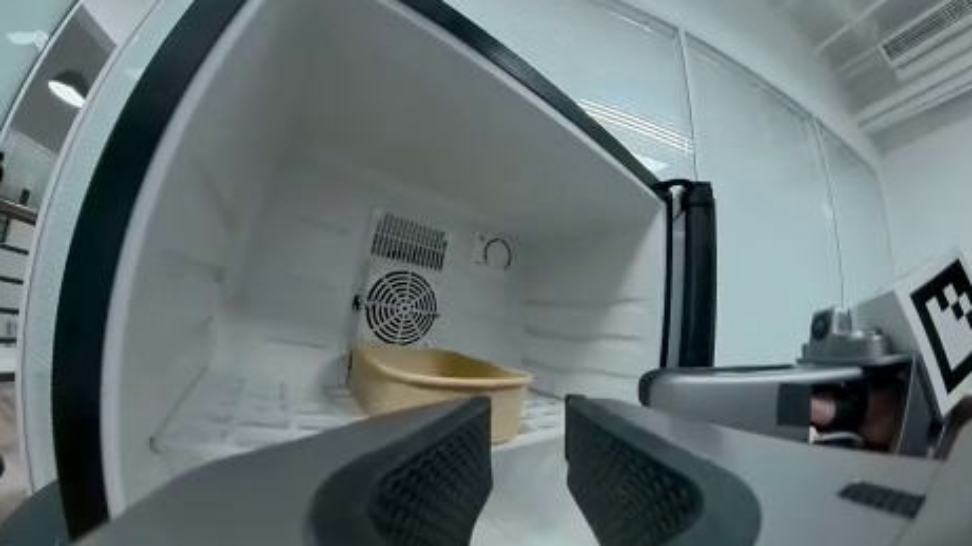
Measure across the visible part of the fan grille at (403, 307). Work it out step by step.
Actual size ≈ 7.9 cm
Opposite edges: (365, 307), (437, 307)
Size in pixels = 437 - 365 = 72 px
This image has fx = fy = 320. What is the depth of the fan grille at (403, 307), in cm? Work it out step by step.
Distance from the camera = focal length * actual size / size in pixels = 320 * 7.9 / 72 = 35.1 cm
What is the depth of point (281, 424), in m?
0.15
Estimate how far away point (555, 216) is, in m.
0.38
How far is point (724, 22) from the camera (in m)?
1.34
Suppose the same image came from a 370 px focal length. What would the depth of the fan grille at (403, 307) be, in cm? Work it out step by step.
Distance from the camera = focal length * actual size / size in pixels = 370 * 7.9 / 72 = 40.6 cm
